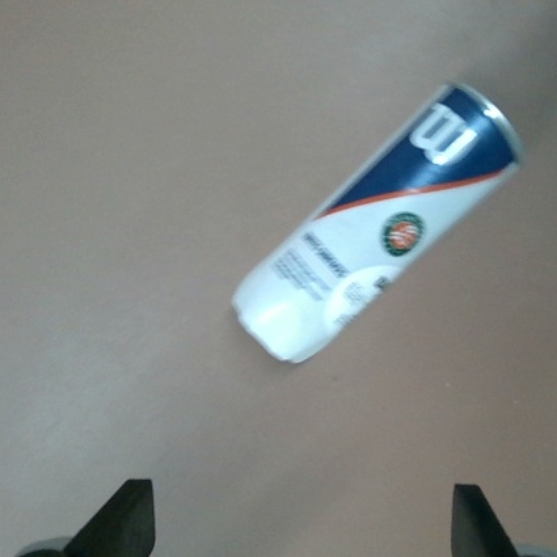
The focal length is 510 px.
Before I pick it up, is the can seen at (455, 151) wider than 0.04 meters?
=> yes
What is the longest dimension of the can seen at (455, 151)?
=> 0.212 meters
